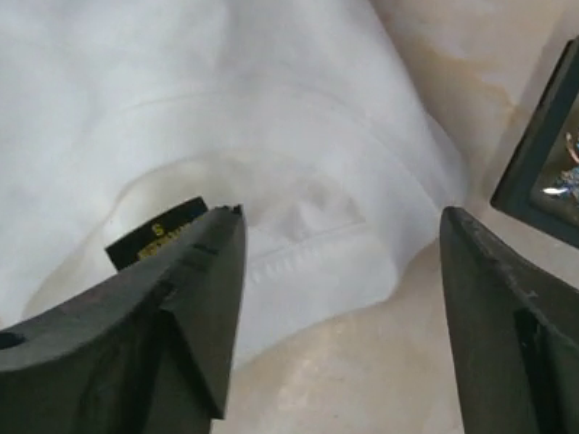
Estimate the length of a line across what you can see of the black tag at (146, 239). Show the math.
Actual size ≈ 3.8 cm
Endpoints: (112, 259), (205, 206)
Size in pixels = √((205 − 112)² + (259 − 206)²) = 107 px
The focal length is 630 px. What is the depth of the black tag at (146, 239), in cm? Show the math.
Distance = focal length × actual size ÷ size in pixels = 630 × 3.8 ÷ 107 = 22.4 cm
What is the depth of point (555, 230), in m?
0.215
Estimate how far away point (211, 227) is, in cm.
12.6
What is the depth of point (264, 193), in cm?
25.1
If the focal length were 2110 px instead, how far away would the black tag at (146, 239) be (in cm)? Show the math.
Distance = focal length × actual size ÷ size in pixels = 2110 × 3.8 ÷ 107 = 74.9 cm
